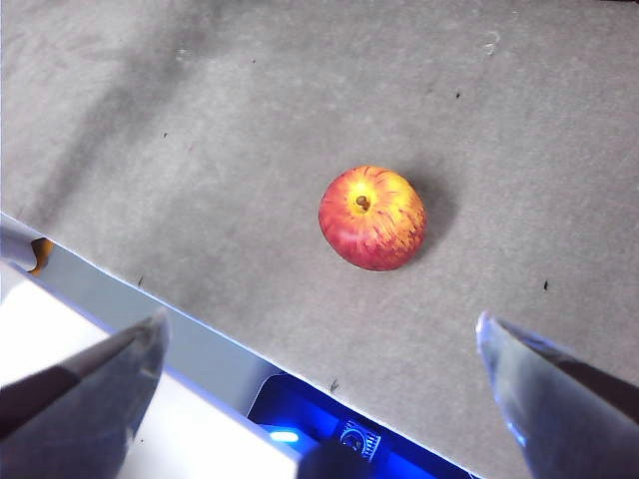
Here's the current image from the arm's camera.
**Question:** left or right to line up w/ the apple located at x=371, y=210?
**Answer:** right

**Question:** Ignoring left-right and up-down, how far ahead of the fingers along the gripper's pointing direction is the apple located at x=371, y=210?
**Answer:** 16.7 cm

